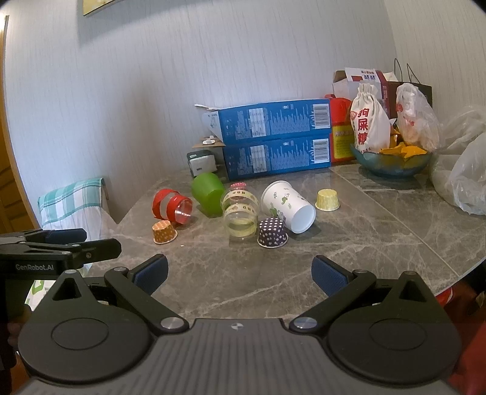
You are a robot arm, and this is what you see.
[request] Length of the paper cup near [282, 202] (longest side)? Answer in a sentence.
[reply] The maximum extent of the paper cup near [282, 202] is roughly 9.7 cm.
[request] Straight-line distance, the bowl near [382, 165] to the green cup near [206, 188]? Answer in a sentence.
[reply] distance from the bowl near [382, 165] to the green cup near [206, 188] is roughly 39.9 cm
[request] Determine the distance from the paper cup near [282, 202] to the red-lidded jar near [171, 206]. Answer in a sentence.
[reply] The direct distance between the paper cup near [282, 202] and the red-lidded jar near [171, 206] works out to 21.2 cm.
[request] I need to know which of the paper cup near [282, 202] and the bowl near [382, 165] is farther from the camera. Answer in a sentence.
[reply] Of the paper cup near [282, 202] and the bowl near [382, 165], the one farther from the camera is the bowl.
